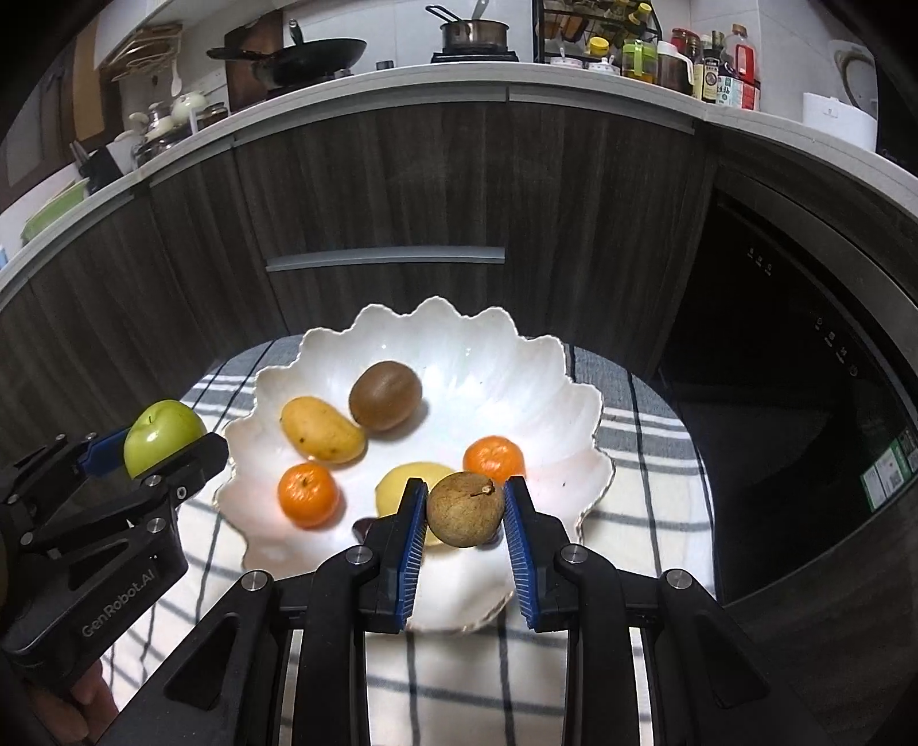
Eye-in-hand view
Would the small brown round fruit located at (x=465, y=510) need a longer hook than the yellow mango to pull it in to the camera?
no
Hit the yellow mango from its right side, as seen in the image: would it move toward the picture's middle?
no
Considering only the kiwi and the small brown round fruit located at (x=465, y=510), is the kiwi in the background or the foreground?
the background
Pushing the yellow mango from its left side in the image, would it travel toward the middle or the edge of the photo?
the middle
